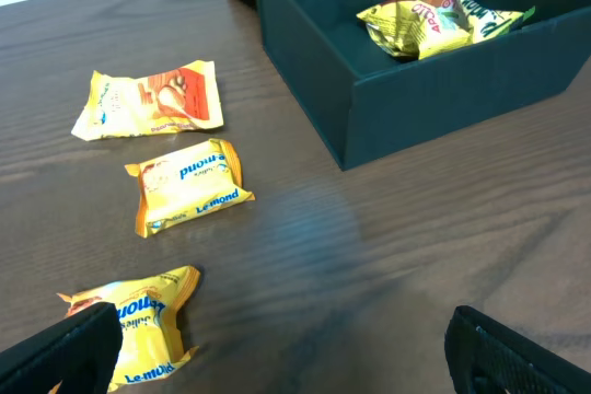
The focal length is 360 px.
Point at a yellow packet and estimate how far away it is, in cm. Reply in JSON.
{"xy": [188, 180], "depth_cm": 23.9}
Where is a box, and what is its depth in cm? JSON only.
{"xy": [383, 103], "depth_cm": 22.0}
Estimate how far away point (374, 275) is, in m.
0.21
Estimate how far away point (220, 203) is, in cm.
23.7
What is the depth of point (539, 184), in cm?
24.2
